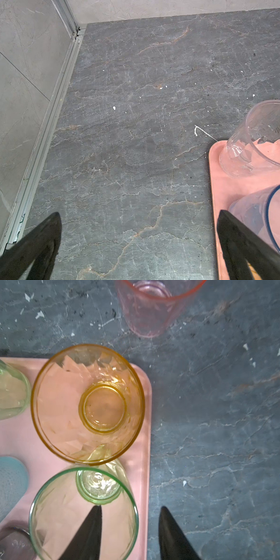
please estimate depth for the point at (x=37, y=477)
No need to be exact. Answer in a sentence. The point at (x=37, y=477) has a depth from the camera of 0.21m.
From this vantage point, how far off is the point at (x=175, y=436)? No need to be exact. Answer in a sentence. The point at (x=175, y=436) is at a depth of 0.22m.
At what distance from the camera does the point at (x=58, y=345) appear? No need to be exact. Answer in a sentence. The z-distance from the camera to the point at (x=58, y=345) is 0.20m.
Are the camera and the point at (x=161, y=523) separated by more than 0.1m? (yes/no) No
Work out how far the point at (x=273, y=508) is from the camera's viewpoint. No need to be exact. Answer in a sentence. The point at (x=273, y=508) lies at roughly 0.24m from the camera.
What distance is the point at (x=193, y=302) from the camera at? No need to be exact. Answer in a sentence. The camera is separated from the point at (x=193, y=302) by 0.21m.
